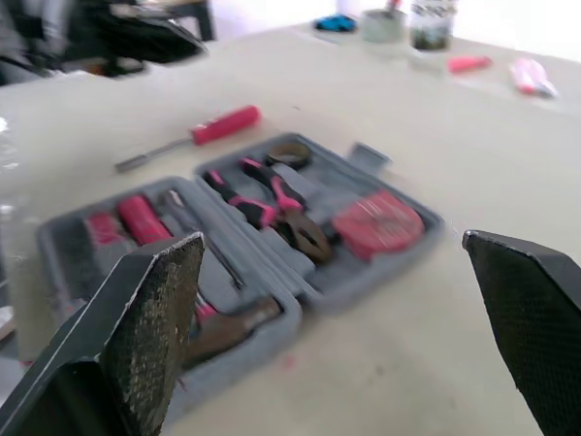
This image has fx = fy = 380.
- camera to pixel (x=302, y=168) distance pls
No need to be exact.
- 14 inches.
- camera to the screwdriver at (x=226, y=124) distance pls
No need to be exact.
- 17 inches.
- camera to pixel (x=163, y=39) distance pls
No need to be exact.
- 11 inches.
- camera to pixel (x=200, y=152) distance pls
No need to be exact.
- 16 inches.
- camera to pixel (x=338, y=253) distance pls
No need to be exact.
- 10 inches.
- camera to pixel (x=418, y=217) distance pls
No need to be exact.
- 11 inches.
